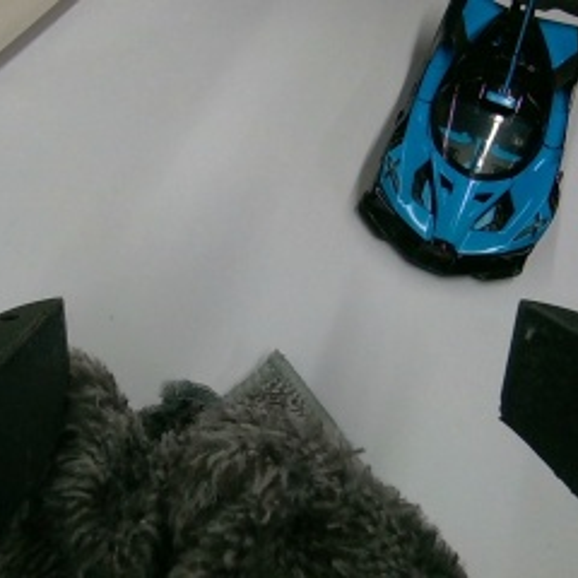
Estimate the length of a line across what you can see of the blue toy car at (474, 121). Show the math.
Actual size ~ 6.3 cm
Endpoints: (412, 94), (560, 160)
Apparent size = sqrt((560 - 412)**2 + (160 - 94)**2) = 162 px
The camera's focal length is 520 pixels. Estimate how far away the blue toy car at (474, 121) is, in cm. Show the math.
Distance from the camera = focal length * actual size / apparent size = 520 * 6.3 / 162 = 20.2 cm
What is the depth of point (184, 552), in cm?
7.5
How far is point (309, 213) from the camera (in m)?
0.213
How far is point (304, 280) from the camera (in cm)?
19.8
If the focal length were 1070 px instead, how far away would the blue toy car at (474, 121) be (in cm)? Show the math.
Distance from the camera = focal length * actual size / apparent size = 1070 * 6.3 / 162 = 41.6 cm
